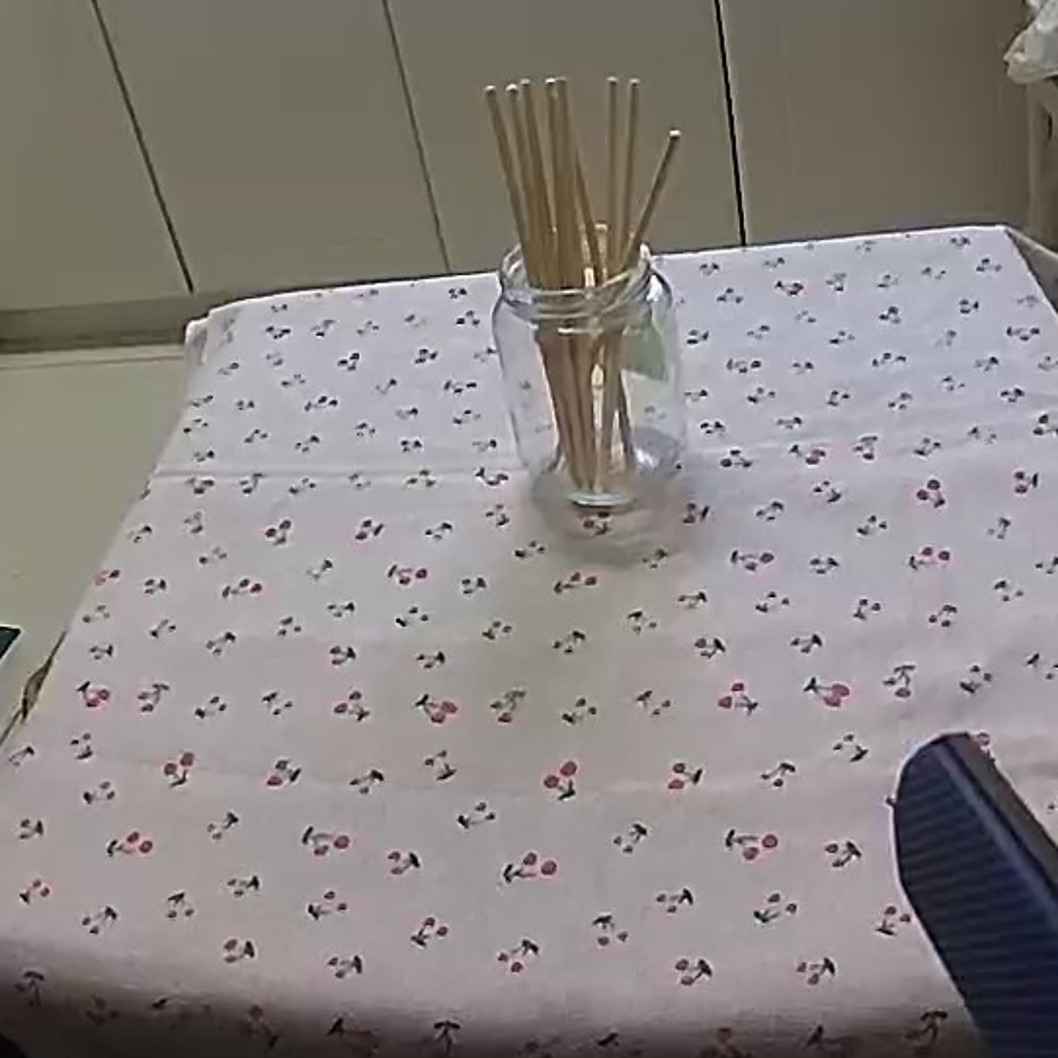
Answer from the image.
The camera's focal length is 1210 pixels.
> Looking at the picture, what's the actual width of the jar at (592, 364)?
That'd be about 3.2 inches.
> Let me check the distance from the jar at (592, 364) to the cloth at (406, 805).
Around 8.3 inches, point to point.
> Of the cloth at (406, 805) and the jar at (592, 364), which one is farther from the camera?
the jar
